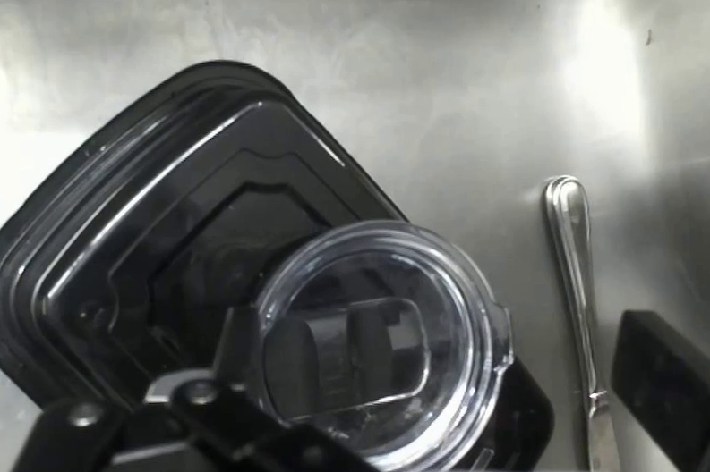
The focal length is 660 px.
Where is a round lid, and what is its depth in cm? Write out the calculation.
Position in the image: (386, 327)
Opposite edges: (269, 281), (494, 396)
Apparent span = √((494 - 269)² + (396 - 281)²) = 253 px
Real span ≈ 8.7 cm
Depth = focal length × real span / apparent span = 660 × 8.7 / 253 = 22.7 cm
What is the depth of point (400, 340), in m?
0.229
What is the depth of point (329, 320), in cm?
22.1
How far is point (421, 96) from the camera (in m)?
0.294
